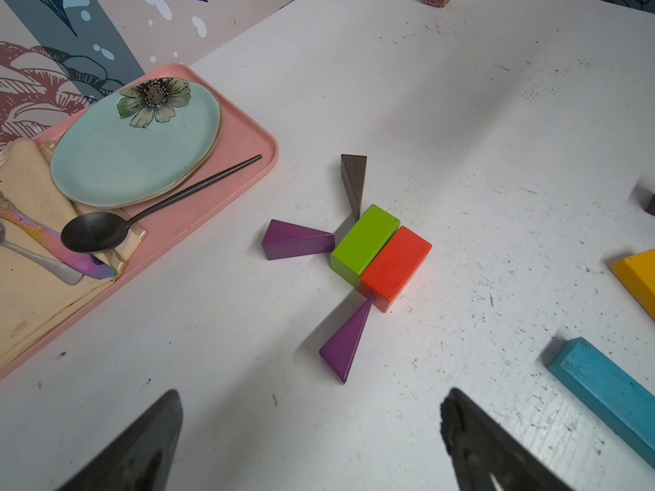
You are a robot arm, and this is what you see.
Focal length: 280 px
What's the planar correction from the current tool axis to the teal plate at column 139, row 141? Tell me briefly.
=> Move 8.3 inches left and 1.4 inches up.
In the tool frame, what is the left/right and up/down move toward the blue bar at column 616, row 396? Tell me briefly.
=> Move the gripper 7.8 inches right and 3.0 inches down.
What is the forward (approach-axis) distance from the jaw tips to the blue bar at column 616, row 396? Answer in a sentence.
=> The remaining forward travel before the fingers are even with the blue bar at column 616, row 396 is 2.2 inches.
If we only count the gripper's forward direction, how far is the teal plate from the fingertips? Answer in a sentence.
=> The axial distance from the jaws to the teal plate is 11.7 inches.
